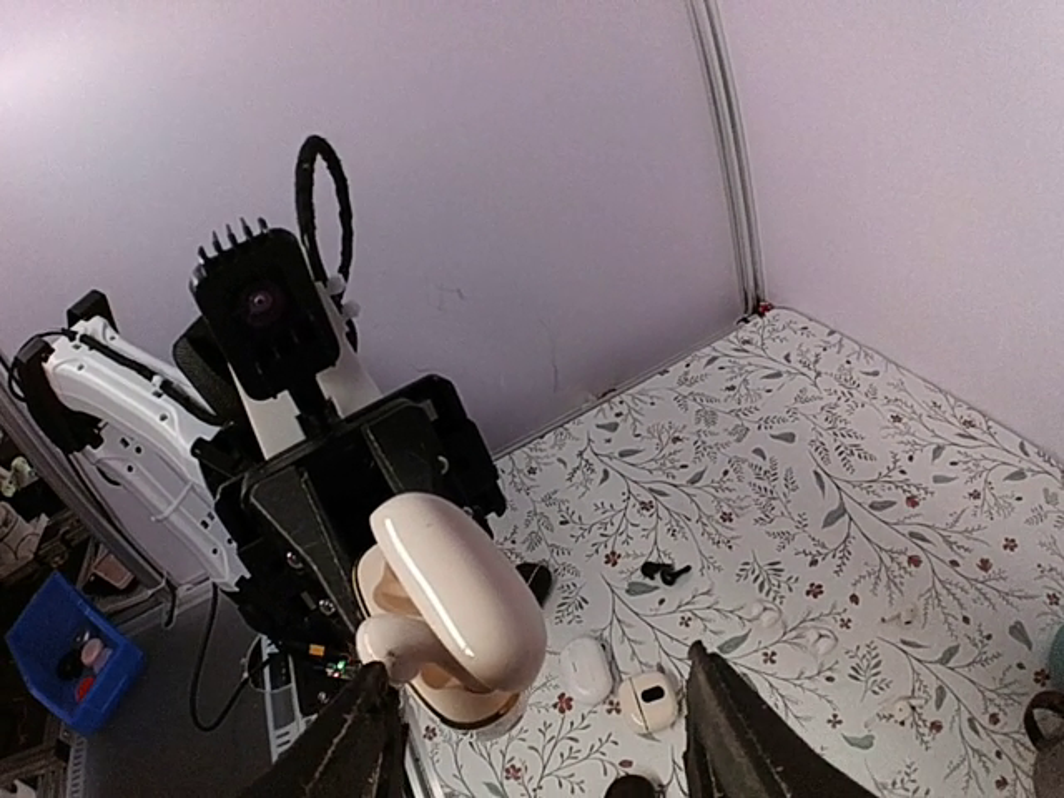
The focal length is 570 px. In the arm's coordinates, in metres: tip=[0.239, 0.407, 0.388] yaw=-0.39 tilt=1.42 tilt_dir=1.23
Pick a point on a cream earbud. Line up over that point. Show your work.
Cream earbud: pixel (386, 639)
Going straight down, the gripper lands: below the picture
Offset right in the picture ≈ -0.028 m
Offset up in the picture ≈ 0.008 m
Picture right, in the arm's axes = (cos(yaw), sin(yaw)) = (cos(-0.39), sin(-0.39)) = (0.925, -0.380)
Picture up, in the arm's axes = (-sin(yaw), cos(yaw)) = (0.380, 0.925)
Move = offset right · picture right + offset up · picture up = -0.028 · (0.925, -0.380) + 0.008 · (0.380, 0.925) = (-0.023, 0.018) m
Target = tip + move = (0.239, 0.407) + (-0.023, 0.018) = (0.216, 0.425) m
Distance to move = √((-0.023)² + 0.018²) = 0.029 m
Already lined up (within 0.02 m)? 0.029 ≥ 0.02, so no
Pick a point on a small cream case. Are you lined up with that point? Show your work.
Small cream case: pixel (649, 700)
Going straight down, the gripper lands: below the picture
Offset right in the picture ≈ -0.014 m
Offset up in the picture ≈ 0.156 m
Picture right, in the arm's axes = (cos(yaw), sin(yaw)) = (cos(-0.39), sin(-0.39)) = (0.925, -0.380)
Picture up, in the arm's axes = (-sin(yaw), cos(yaw)) = (0.380, 0.925)
Move = offset right · picture right + offset up · picture up = -0.014 · (0.925, -0.380) + 0.156 · (0.380, 0.925) = (0.046, 0.150) m
Target = tip + move = (0.239, 0.407) + (0.046, 0.150) = (0.285, 0.557) m
Distance to move = √(0.046² + 0.150²) = 0.157 m
Lined up (within 0.02 m)? 0.157 ≥ 0.02, so no
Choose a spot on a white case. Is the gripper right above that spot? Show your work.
White case: pixel (586, 667)
Going straight down, the gripper lands: below the picture
Offset right in the picture ≈ -0.063 m
Offset up in the picture ≈ 0.191 m
Picture right, in the arm's axes = (cos(yaw), sin(yaw)) = (cos(-0.39), sin(-0.39)) = (0.925, -0.380)
Picture up, in the arm's axes = (-sin(yaw), cos(yaw)) = (0.380, 0.925)
Move = offset right · picture right + offset up · picture up = -0.063 · (0.925, -0.380) + 0.191 · (0.380, 0.925) = (0.014, 0.201) m
Target = tip + move = (0.239, 0.407) + (0.014, 0.201) = (0.253, 0.608) m
Distance to move = √(0.014² + 0.201²) = 0.201 m
Lined up (within 0.02 m)? 0.201 ≥ 0.02, so no
